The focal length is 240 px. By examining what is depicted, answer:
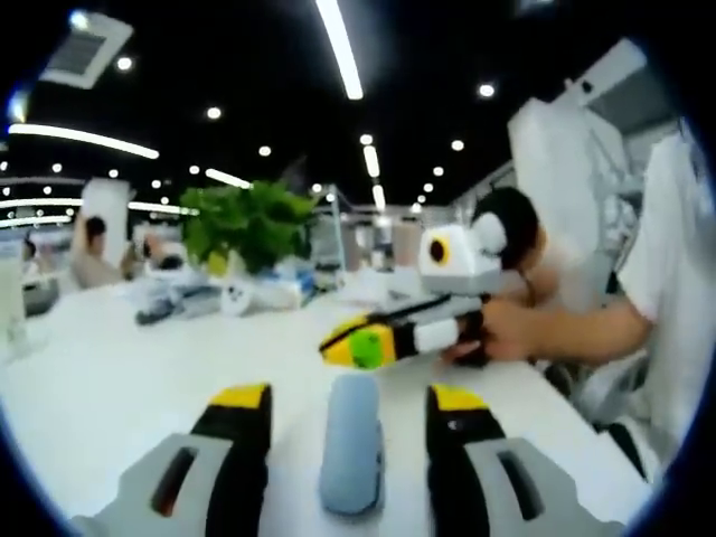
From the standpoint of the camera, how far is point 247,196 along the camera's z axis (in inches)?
17.19

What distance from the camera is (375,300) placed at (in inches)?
18.06

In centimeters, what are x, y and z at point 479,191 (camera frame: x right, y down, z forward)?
(280.4, -194.9, 465.6)

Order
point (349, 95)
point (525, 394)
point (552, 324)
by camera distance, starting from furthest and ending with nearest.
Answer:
point (349, 95), point (552, 324), point (525, 394)

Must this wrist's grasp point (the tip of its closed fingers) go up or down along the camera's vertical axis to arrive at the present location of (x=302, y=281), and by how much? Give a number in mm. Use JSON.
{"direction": "up", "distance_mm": 43}

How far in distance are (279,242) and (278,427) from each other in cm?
36.2

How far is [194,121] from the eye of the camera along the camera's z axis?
2.39 meters

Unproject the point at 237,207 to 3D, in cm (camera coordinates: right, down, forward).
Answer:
(-22.8, -13.5, 40.5)

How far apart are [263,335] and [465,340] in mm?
249

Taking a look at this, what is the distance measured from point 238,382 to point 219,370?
0.101ft

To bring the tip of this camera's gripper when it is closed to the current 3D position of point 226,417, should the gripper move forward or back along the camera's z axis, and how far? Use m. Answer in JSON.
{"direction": "back", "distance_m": 0.055}

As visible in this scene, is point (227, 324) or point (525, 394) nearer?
point (525, 394)

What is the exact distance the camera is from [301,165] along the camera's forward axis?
177.5 centimetres

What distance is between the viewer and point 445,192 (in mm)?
5263

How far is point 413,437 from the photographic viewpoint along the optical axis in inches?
4.90

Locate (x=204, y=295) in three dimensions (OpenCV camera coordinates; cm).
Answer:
(-33.6, 4.1, 45.0)

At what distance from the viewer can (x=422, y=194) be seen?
17.546ft

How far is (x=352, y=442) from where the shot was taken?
7.4 cm

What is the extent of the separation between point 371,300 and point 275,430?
348 mm

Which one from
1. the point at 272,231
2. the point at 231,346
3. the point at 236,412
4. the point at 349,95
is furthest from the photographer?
the point at 349,95

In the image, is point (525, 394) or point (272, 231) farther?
point (272, 231)

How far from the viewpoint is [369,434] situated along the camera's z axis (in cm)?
7.8

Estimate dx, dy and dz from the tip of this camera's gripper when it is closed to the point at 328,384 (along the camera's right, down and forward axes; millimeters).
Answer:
(-22, 43, 68)

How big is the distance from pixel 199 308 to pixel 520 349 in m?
0.51

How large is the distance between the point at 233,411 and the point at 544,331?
274mm

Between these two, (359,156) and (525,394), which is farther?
(359,156)

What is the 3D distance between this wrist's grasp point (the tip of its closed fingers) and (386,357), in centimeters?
4.1
